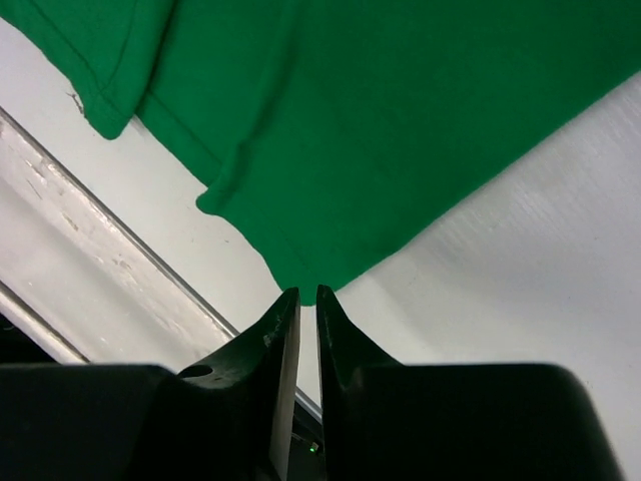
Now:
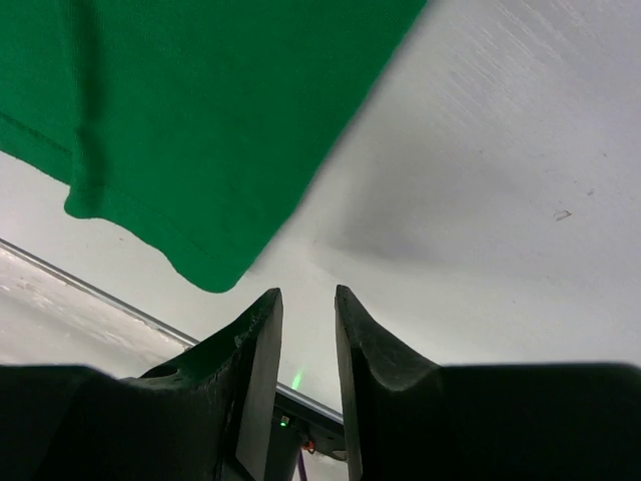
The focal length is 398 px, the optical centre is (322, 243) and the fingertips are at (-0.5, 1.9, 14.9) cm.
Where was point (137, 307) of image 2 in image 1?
[211, 303]
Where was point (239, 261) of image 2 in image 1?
[335, 280]
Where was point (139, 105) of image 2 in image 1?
[297, 134]
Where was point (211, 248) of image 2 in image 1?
[313, 264]
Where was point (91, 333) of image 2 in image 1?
[157, 317]
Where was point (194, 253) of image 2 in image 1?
[295, 265]
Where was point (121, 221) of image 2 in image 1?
[237, 223]
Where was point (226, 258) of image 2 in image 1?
[324, 275]
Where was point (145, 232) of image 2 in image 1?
[255, 238]
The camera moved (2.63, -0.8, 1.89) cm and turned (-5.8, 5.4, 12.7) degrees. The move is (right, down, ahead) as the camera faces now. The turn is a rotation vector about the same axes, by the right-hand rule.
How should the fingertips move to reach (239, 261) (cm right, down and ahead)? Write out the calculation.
Match in image 1: (335, 280)
Lens distortion: small
Without the rotation = (335, 280) rotated by (5.8, -5.4, -12.7) degrees = (301, 240)
Parallax in x = 301 - 239 = 62 px
Pixels from centre = 301 - 322 = -21 px
Depth = (focal length * move right - pixels from centre * move ahead) / parallax = (398 * 2.63 - (-21) * 1.89) / 62 = (1046.74 - (-39.69)) / 62 = 1086.43 / 62 = 17.5 cm
Right of the camera = (x - centre x) * depth / focal length = (239 - 322) * 17.5 / 398 = -3.6 cm
Down from the camera = (y - centre y) * depth / focal length = (261 - 243) * 17.5 / 398 = 0.8 cm
Offset = (right, down, depth) - fingertips = (-3.6, 0.8, 17.5) - (-0.5, 1.9, 14.9) = (-3.1, -1.1, 2.6) cm
Would the fingertips close on that exact spot? no
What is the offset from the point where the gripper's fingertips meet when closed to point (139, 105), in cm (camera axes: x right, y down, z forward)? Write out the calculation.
Match in image 1: (297, 134)
Lens distortion: small
Without the rotation = (297, 134) rotated by (5.8, -5.4, -12.7) degrees = (229, 101)
Parallax in x = 229 - 139 = 90 px
Pixels from centre = 229 - 322 = -93 px
Depth = (focal length * move right - pixels from centre * move ahead) / parallax = (398 * 2.63 - (-93) * 1.89) / 90 = (1046.74 - (-175.77)) / 90 = 1222.51 / 90 = 13.6 cm
Right of the camera = (x - centre x) * depth / focal length = (139 - 322) * 13.6 / 398 = -6.3 cm
Down from the camera = (y - centre y) * depth / focal length = (105 - 243) * 13.6 / 398 = -4.7 cm
Offset = (right, down, depth) - fingertips = (-6.3, -4.7, 13.6) - (-0.5, 1.9, 14.9) = (-5.8, -6.6, -1.3) cm
Would the fingertips close on that exact spot? no
